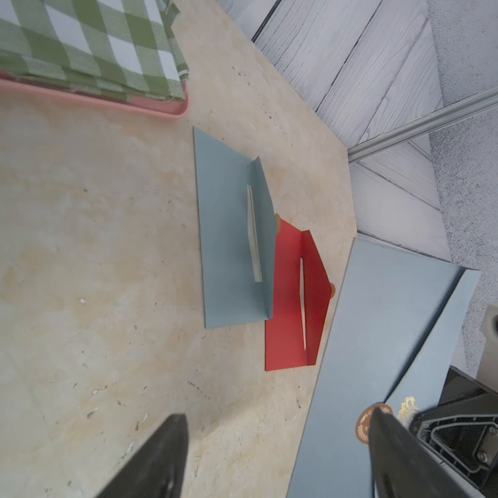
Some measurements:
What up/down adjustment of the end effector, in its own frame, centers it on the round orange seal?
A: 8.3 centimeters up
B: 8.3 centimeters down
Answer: B
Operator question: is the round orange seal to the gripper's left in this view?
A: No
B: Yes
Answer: A
